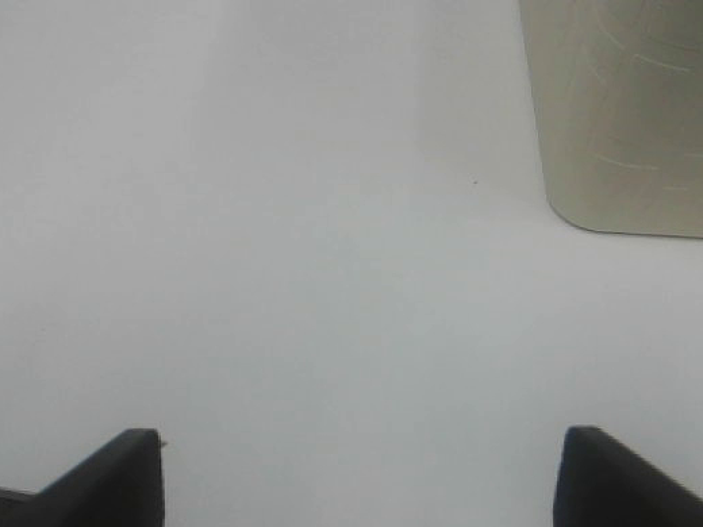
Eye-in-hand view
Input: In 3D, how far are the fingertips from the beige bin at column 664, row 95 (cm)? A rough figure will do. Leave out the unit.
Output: 27
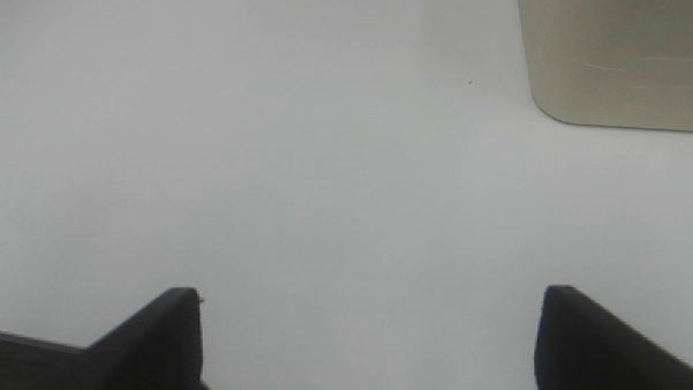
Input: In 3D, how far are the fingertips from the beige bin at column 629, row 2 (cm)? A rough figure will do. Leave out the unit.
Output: 27
